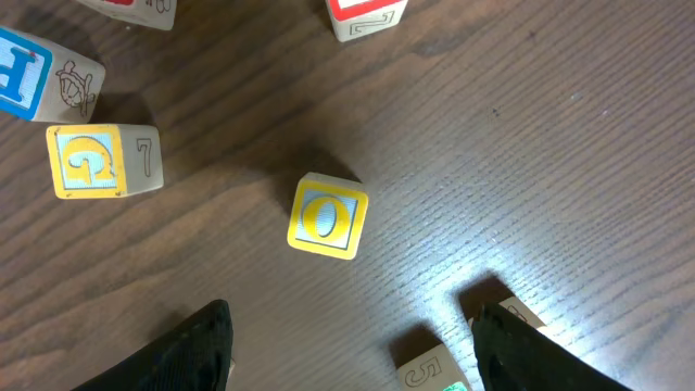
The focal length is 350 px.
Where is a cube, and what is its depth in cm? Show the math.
Location: (51, 79)
Opposite edges: (30, 120), (55, 43)
Apparent size = √((55 − 30)² + (120 − 43)²) = 81 px
True size ≈ 3.2 cm
Depth = focal length × true size ÷ apparent size = 350 × 3.2 ÷ 81 = 13.8 cm
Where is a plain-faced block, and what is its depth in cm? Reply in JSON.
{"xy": [430, 374], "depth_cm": 17.3}
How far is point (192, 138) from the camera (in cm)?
17.0
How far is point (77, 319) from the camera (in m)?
0.185
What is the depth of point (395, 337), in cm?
18.8
